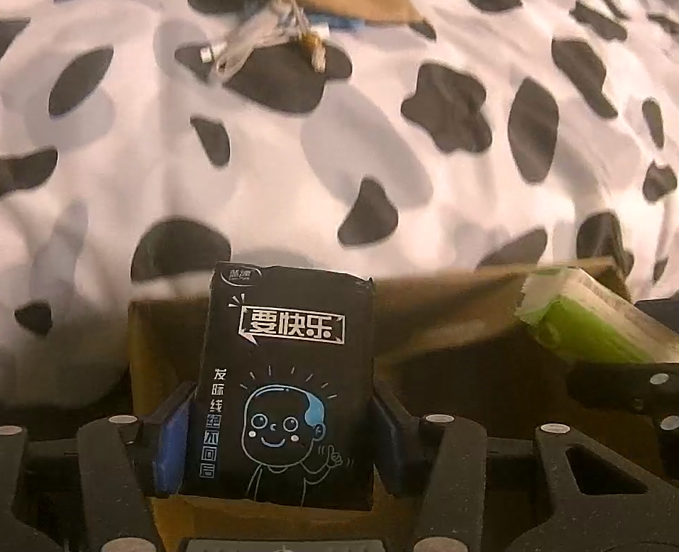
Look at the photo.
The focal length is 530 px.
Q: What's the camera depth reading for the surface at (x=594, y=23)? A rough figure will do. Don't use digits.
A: forty-two centimetres
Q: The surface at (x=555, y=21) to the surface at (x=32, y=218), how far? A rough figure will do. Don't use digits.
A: forty-three centimetres
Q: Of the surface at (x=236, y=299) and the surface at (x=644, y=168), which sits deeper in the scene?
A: the surface at (x=644, y=168)
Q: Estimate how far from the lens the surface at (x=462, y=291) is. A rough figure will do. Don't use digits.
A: twenty-six centimetres
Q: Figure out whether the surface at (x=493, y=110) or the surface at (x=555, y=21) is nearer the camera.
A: the surface at (x=493, y=110)
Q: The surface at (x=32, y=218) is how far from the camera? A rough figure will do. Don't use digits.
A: twenty-two centimetres
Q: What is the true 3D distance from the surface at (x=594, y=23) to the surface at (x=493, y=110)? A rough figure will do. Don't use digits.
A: twenty-two centimetres
